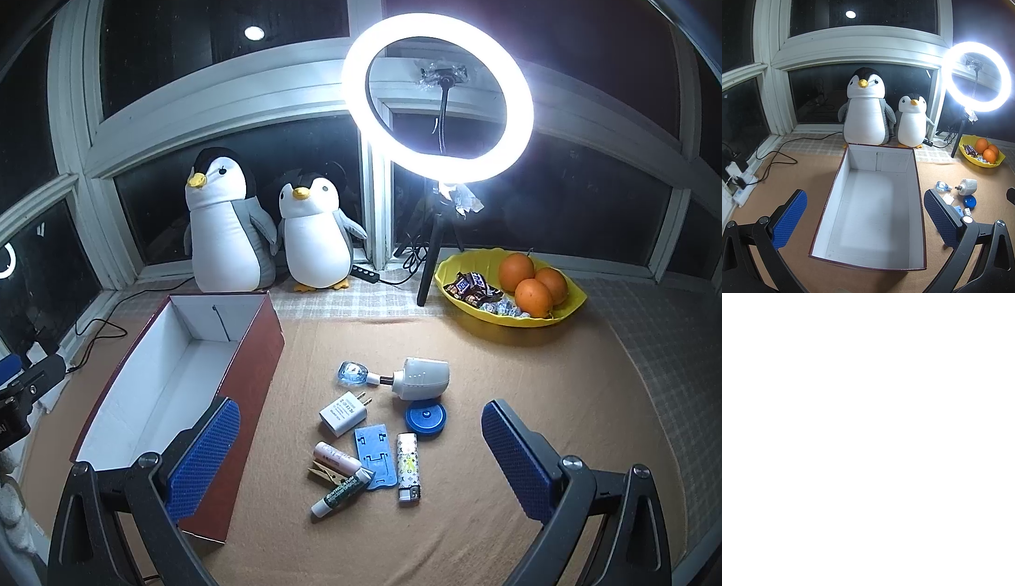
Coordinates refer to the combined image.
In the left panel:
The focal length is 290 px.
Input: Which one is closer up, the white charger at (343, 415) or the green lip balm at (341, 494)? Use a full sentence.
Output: The white charger at (343, 415) and the green lip balm at (341, 494) differ in depth, and the closer of them is the green lip balm.
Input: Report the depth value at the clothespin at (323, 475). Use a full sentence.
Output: The range from the camera to the clothespin at (323, 475) is 0.260 m.
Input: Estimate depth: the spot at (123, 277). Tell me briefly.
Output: The depth of the spot at (123, 277) is 0.614 m.
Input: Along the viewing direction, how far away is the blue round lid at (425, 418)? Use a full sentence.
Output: From where the picture was taken, the blue round lid at (425, 418) is about 0.313 m away.
